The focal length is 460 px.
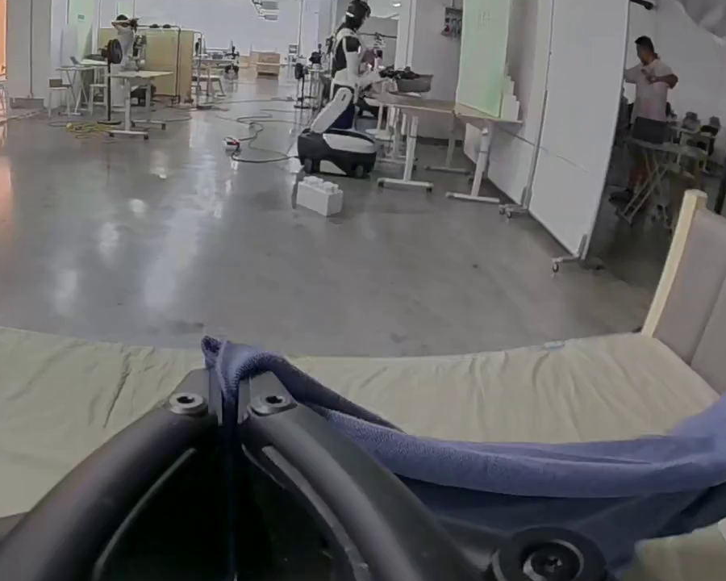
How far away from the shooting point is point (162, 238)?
8.025 feet

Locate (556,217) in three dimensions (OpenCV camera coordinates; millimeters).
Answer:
(1362, -429, 3074)

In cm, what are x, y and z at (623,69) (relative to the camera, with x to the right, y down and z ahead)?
(154.8, -107.6, 217.4)

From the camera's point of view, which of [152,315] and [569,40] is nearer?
[152,315]

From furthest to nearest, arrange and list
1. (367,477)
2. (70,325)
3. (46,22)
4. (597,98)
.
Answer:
(46,22) > (597,98) > (70,325) > (367,477)

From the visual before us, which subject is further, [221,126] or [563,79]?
[221,126]

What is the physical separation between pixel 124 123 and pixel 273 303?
13.120 feet

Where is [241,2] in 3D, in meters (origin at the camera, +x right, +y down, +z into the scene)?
(-1.654, -4.295, 5.745)

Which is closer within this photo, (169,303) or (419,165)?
(169,303)

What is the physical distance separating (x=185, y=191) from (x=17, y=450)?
295.5 centimetres

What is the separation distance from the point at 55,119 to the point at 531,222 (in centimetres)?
564.1

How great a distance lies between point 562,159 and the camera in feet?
9.716

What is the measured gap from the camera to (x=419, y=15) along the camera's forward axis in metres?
4.941

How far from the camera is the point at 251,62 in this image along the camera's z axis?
6006 millimetres

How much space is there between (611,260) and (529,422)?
103.67 inches

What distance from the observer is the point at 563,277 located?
8.833 feet

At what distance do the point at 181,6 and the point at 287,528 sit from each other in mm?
7462

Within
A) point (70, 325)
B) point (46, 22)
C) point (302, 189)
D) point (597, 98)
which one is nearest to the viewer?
point (70, 325)

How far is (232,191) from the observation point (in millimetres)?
3334

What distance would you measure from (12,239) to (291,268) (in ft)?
5.297

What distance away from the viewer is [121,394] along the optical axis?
2.398 feet

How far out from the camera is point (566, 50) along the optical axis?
275.1 cm

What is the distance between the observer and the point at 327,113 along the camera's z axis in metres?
3.799
